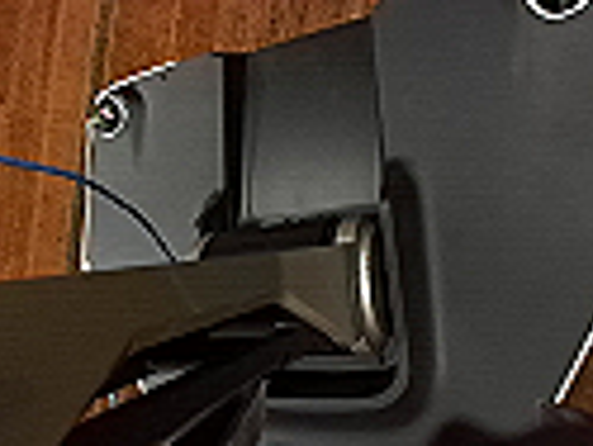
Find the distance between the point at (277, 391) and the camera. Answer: 40.4 cm
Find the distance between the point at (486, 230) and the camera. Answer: 35.9 cm
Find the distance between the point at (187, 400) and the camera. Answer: 15.6 cm
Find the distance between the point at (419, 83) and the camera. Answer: 40.4 cm
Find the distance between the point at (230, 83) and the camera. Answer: 53.2 cm
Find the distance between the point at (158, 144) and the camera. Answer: 55.5 cm
